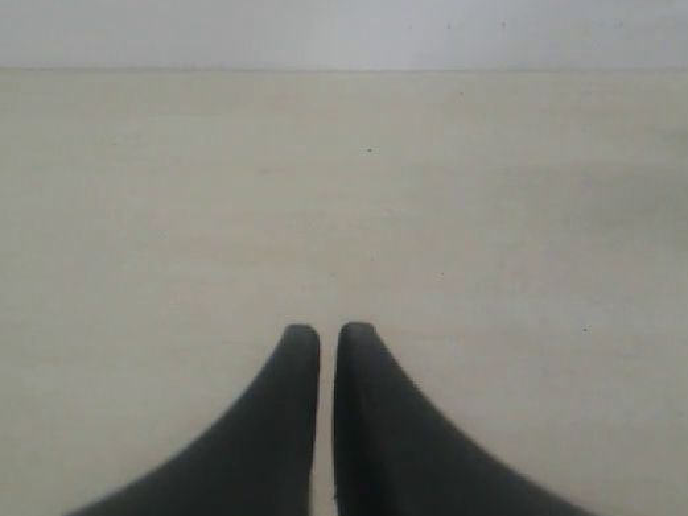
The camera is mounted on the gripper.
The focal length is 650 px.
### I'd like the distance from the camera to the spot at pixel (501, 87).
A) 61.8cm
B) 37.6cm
A

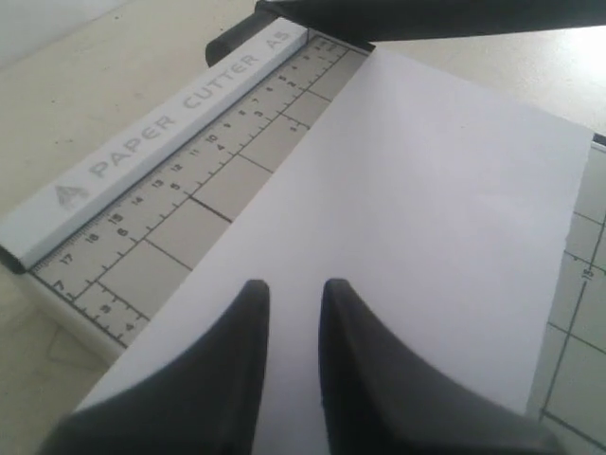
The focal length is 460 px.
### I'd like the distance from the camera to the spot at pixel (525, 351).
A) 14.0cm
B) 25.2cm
A

